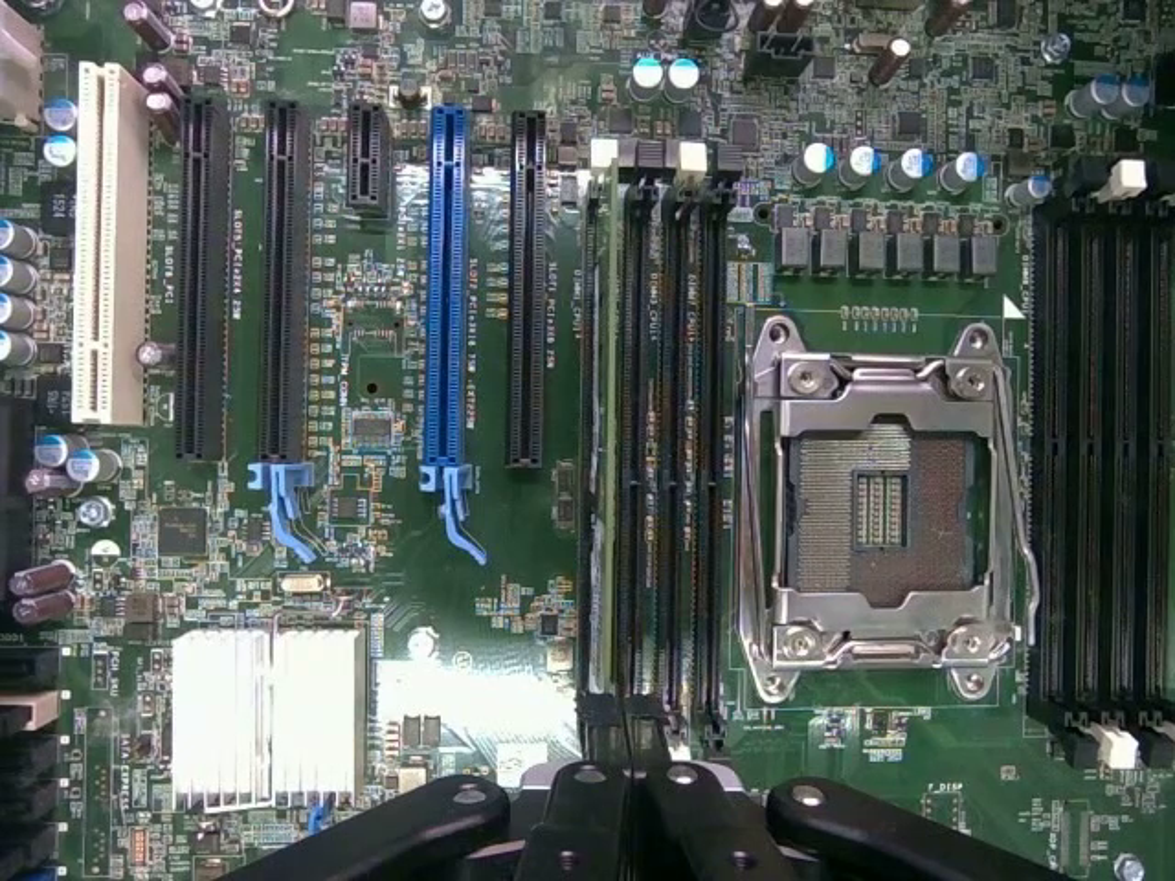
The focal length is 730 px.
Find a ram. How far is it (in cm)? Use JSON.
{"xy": [599, 443], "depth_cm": 19.1}
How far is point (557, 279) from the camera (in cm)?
19.2
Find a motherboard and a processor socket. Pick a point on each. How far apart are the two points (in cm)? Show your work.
Motherboard: pixel (388, 606), depth ~ 18.8 cm
Processor socket: pixel (891, 489), depth ~ 19.4 cm
Gap in the image plane ~ 13.7 cm
Depth gap = 19.4 - 18.8 = 0.6 cm
Straight-line distance = sqrt(gap in the image plane**2 + depth gap**2) = sqrt(13.7**2 + 0.6**2) = 13.7 cm
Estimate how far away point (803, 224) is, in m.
0.195
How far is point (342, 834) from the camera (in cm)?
8.4
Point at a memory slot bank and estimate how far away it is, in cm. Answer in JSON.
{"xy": [669, 443], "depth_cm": 19.1}
